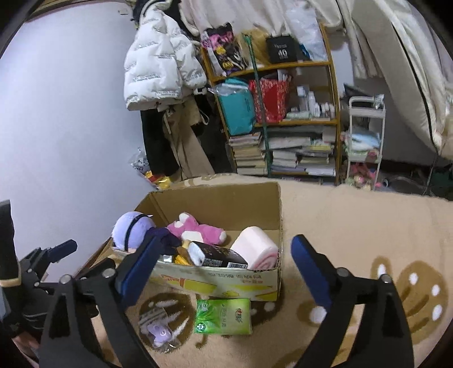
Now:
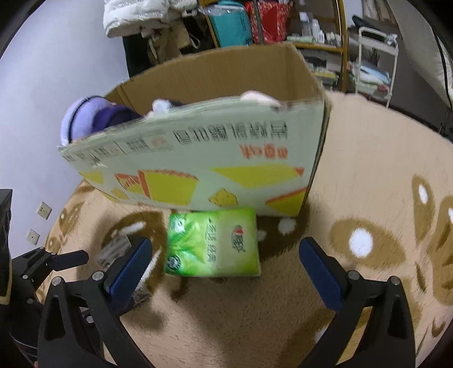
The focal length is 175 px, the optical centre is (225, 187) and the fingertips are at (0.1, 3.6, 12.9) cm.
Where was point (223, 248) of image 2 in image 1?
[230, 320]
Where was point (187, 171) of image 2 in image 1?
[211, 283]
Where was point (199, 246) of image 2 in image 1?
[216, 319]
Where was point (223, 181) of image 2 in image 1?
[231, 287]
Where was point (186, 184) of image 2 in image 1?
[210, 287]
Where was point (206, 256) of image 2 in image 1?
[221, 324]
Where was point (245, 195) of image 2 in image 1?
[243, 293]
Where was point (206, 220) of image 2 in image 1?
[220, 305]
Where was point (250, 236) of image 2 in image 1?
[245, 314]
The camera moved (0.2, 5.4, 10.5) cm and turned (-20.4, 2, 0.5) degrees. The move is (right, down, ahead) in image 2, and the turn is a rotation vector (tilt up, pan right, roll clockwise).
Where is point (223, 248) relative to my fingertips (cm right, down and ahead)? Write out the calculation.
Same point in image 1: (230, 320)
Lens distortion: too large to triangulate
Depth by eye ≈ 11.9 cm
Right of the camera ≈ -0.1 cm
Down from the camera ≈ 4.3 cm
Offset = (right, down, depth) - fingertips = (-0.1, 4.3, 11.9) - (0.1, 3.6, 12.9) = (-0.2, 0.7, -1.0) cm
Between the fingers? yes
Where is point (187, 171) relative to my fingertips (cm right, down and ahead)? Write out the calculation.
Same point in image 1: (211, 283)
Lens distortion: too large to triangulate
Depth by eye ≈ 11.2 cm
Right of the camera = (x - centre x) * depth / focal length = (187 - 225) * 11.2 / 175 = -2.4 cm
Down from the camera = (y - centre y) * depth / focal length = (171 - 187) * 11.2 / 175 = -1.0 cm
Offset = (right, down, depth) - fingertips = (-2.4, -1.0, 11.2) - (0.1, 3.6, 12.9) = (-2.5, -4.6, -1.7) cm
Between the fingers? no
